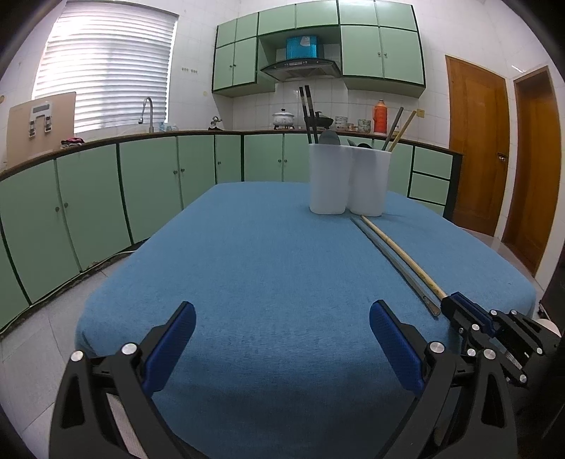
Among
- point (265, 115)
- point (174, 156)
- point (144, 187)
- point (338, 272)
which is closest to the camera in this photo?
point (338, 272)

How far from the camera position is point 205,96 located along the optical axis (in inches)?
79.29

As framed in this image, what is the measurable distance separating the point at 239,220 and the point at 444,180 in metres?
1.86

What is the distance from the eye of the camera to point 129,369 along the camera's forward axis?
0.05 metres

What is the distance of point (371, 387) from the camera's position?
98mm

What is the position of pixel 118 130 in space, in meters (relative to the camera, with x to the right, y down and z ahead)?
(-1.379, -0.931, 1.258)

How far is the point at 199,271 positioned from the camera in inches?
8.06

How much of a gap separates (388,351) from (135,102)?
222.2 centimetres

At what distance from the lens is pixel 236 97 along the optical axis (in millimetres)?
2415

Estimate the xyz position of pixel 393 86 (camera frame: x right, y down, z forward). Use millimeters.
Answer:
(1058, -1464, 1473)

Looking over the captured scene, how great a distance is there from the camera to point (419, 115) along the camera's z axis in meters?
1.66

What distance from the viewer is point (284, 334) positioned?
13.9 cm

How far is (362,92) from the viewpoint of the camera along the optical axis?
1.82 metres

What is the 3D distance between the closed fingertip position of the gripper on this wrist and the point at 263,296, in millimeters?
50

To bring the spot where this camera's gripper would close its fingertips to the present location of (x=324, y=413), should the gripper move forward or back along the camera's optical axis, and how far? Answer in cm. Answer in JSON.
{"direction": "back", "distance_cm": 4.4}

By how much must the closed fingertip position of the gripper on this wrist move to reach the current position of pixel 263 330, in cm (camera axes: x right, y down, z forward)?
(-1.3, 2.8, 1.1)

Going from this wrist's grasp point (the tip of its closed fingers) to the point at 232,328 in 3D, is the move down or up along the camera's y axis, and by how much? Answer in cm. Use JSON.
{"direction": "down", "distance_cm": 2.7}

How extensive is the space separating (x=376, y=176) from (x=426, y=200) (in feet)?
5.37

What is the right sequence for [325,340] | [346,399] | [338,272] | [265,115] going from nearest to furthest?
[346,399], [325,340], [338,272], [265,115]

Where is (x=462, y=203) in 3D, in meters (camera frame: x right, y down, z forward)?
(2.035, -0.413, 1.793)

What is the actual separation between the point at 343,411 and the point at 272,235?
0.751 ft

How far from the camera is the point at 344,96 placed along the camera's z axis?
1.92 m

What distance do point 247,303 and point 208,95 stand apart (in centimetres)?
272.5

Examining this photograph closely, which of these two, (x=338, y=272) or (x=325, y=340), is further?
(x=338, y=272)

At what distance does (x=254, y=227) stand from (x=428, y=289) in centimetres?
24.1

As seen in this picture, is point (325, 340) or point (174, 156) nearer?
point (325, 340)

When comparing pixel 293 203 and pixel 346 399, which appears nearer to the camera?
pixel 346 399
